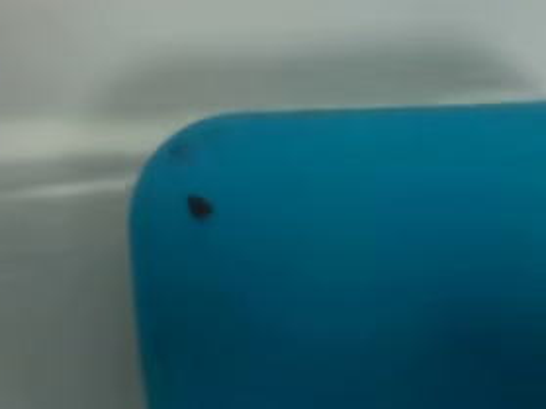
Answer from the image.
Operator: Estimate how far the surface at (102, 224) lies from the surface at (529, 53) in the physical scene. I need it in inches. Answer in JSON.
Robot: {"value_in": 2}
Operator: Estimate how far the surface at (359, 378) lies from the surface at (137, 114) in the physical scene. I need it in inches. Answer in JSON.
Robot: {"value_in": 2}
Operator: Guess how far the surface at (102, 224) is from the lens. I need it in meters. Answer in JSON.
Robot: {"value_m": 0.15}
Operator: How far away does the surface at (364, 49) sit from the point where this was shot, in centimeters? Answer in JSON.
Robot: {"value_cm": 15}
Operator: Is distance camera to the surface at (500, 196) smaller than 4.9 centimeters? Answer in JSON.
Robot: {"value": false}
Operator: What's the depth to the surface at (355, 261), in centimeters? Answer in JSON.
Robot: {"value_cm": 12}
